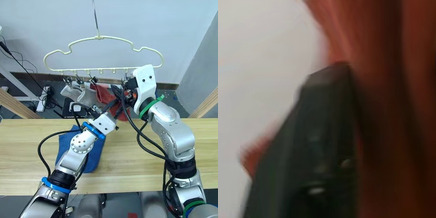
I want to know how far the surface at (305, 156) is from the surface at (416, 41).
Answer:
My estimate is 0.04 metres.
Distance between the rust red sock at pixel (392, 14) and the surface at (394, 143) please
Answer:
roughly 0.03 metres
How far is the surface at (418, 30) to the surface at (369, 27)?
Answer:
Just about 0.01 metres.
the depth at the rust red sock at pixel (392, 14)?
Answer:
0.09 metres from the camera.
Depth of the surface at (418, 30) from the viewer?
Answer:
The depth is 0.10 metres.
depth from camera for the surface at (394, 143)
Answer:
Somewhere near 0.10 metres.
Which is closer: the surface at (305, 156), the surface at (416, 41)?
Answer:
The surface at (305, 156) is in front.
